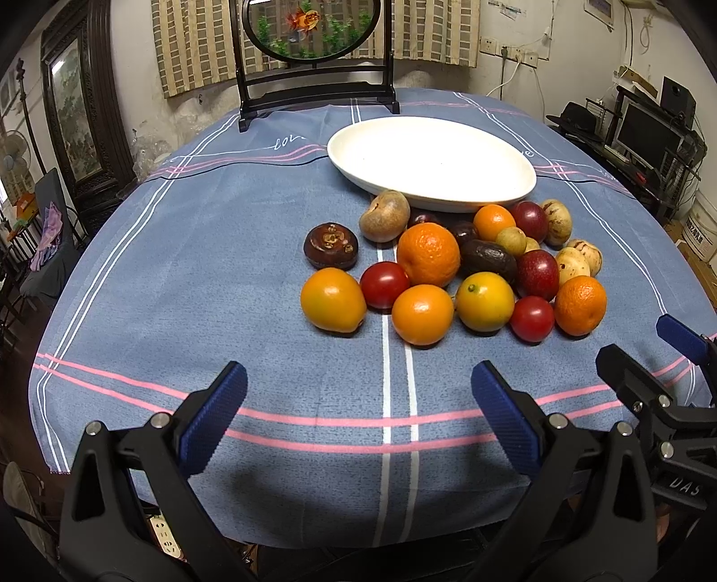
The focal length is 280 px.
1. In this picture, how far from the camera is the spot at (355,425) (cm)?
12.5
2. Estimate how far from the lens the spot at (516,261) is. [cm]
17.2
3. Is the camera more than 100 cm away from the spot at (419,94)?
no
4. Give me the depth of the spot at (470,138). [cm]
35.4
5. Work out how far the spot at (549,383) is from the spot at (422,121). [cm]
40.0
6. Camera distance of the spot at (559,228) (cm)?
20.3
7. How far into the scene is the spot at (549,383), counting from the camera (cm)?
13.3
